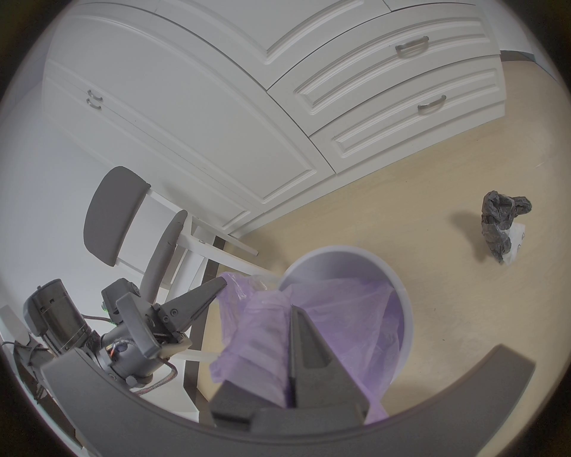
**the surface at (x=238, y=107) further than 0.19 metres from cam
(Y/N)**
Y

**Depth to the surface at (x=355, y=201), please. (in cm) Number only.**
53.1

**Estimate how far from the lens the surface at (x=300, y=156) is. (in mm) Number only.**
499

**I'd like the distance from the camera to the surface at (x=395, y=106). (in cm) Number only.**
30.9

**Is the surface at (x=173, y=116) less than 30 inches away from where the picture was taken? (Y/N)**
Y

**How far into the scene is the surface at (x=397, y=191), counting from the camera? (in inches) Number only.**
16.8

